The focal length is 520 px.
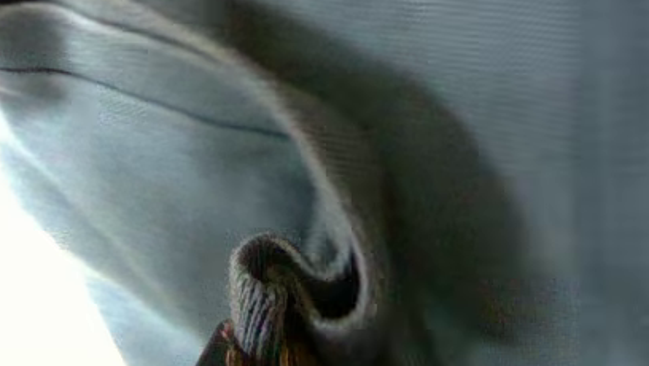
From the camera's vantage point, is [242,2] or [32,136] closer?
[242,2]

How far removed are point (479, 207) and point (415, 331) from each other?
0.092 feet

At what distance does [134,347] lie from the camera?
14.5 cm

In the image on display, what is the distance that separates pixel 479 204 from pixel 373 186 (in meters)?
0.02

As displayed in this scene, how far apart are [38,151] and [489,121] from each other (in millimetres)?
127

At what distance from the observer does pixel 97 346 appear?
152 mm

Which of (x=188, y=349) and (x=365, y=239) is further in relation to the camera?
(x=188, y=349)

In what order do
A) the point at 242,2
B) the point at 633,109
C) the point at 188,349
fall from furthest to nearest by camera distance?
the point at 188,349 → the point at 242,2 → the point at 633,109

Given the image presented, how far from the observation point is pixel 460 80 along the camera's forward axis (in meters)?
0.10

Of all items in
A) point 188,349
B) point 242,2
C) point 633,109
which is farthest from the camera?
point 188,349

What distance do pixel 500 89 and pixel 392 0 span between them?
2.6 cm

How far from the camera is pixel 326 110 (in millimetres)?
106

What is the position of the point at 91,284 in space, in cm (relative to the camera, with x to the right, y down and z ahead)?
(-7.0, 3.0, 14.9)

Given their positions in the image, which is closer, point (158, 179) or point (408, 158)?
point (408, 158)

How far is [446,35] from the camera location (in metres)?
0.10

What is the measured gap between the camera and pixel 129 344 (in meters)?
0.14

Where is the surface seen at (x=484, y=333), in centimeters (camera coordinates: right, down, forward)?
(3.0, 2.8, 10.3)

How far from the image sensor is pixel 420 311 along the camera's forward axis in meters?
0.11

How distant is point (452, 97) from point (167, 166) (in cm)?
6.9

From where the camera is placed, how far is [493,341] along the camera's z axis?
0.337 feet

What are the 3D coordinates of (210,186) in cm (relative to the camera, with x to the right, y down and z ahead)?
(-2.7, 0.1, 12.0)

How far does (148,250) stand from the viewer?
0.13 metres

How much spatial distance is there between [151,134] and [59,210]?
4.7 cm
